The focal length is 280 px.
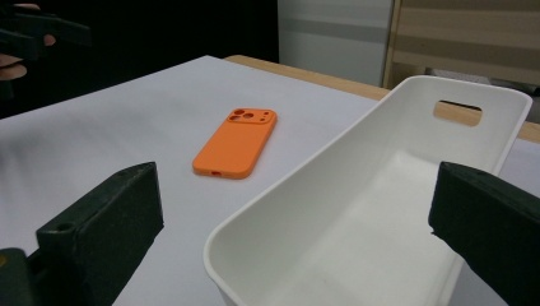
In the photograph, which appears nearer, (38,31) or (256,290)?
(256,290)

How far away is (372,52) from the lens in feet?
4.71

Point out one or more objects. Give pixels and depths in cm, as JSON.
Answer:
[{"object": "case", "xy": [236, 142], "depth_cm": 36.3}]

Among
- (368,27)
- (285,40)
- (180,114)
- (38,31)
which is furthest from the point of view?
(285,40)

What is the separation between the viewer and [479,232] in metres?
0.07

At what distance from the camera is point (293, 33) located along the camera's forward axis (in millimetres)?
1707

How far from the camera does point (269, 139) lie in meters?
0.38

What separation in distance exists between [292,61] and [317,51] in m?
0.22

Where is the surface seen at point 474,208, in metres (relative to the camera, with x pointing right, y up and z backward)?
(0.050, -0.014, -0.067)

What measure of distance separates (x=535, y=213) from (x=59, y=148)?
51.1 cm

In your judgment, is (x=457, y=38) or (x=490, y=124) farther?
(x=457, y=38)

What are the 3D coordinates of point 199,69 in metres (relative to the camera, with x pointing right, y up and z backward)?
(-0.168, 0.199, -0.661)

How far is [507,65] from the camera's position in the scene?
3.602 ft

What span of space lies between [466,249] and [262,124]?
33.6 centimetres

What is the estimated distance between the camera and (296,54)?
1.77m

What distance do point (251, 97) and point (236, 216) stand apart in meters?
0.38

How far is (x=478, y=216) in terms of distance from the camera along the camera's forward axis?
0.215 feet

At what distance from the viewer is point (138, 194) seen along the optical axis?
0.08 meters
